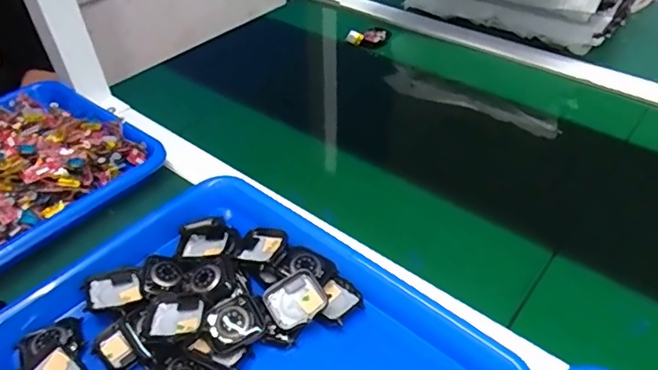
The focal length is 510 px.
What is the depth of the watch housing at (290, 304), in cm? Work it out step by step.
Opposite edges: (270, 315), (321, 286)
Actual span ≈ 4.5 cm
Apparent span = sqrt((321 - 270)^2 + (315 - 286)^2) = 59 px
Depth = focal length * actual span / apparent span = 510 * 4.5 / 59 = 38.9 cm
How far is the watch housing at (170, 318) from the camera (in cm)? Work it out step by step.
Opposite edges: (146, 315), (202, 315)
Actual span ≈ 4.1 cm
Apparent span = 202 - 146 = 56 px
Depth = focal length * actual span / apparent span = 510 * 4.1 / 56 = 37.3 cm
